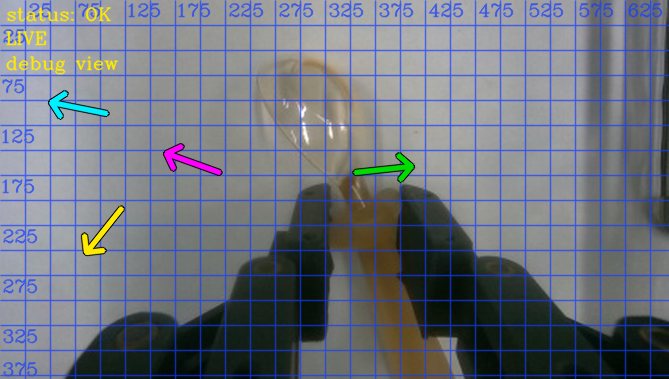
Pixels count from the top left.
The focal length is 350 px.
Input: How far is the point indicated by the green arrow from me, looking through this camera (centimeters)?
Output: It's 11.1cm away.
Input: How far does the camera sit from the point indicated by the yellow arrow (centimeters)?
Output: Approximately 11.0cm.
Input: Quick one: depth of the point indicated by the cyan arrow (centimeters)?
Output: The point indicated by the cyan arrow sits about 10.5cm away.
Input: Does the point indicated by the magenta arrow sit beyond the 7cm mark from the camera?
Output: yes
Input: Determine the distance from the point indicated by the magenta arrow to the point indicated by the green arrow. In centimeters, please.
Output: Around 7.8cm.
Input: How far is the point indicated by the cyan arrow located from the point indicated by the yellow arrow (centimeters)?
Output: approx 4.8cm
